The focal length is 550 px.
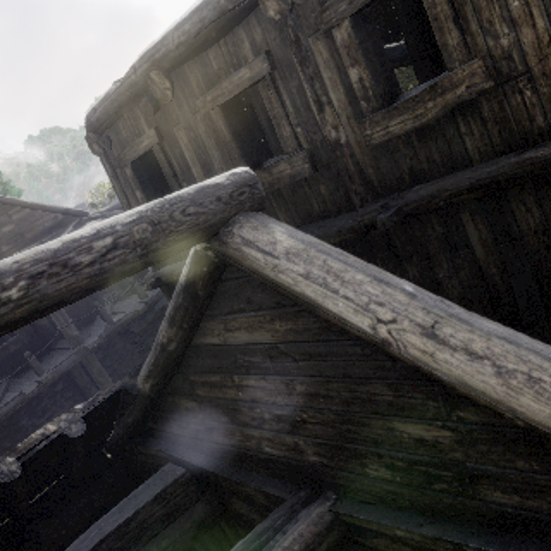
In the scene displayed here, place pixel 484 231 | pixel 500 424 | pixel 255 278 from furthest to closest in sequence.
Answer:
1. pixel 484 231
2. pixel 255 278
3. pixel 500 424

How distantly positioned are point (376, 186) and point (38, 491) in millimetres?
6001

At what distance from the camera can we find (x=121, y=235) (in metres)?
3.78

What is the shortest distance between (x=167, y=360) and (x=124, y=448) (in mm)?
2774

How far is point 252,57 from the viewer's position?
22.1 ft

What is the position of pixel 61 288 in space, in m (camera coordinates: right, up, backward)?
(-1.42, -0.09, -3.48)

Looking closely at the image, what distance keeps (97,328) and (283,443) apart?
480 inches

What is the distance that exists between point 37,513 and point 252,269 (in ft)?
18.3

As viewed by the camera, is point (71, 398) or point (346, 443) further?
point (71, 398)

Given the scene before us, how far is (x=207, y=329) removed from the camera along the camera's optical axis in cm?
516

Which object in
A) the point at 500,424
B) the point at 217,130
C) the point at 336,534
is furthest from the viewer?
the point at 217,130

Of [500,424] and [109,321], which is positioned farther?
[109,321]

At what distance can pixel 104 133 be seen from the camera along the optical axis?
29.8 feet

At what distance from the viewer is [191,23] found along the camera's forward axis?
6.95m

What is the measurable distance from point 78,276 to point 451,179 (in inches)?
152

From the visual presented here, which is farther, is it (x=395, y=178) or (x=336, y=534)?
(x=395, y=178)

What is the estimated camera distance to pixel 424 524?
405 cm

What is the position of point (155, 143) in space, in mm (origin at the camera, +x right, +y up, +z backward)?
(-1826, 1936, -8284)

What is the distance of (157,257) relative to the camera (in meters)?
4.01

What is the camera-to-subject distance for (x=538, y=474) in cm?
337

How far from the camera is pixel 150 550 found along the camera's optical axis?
18.6 ft

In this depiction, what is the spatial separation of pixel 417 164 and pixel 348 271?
268cm

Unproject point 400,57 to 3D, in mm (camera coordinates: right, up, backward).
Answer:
(2974, 5380, -15250)
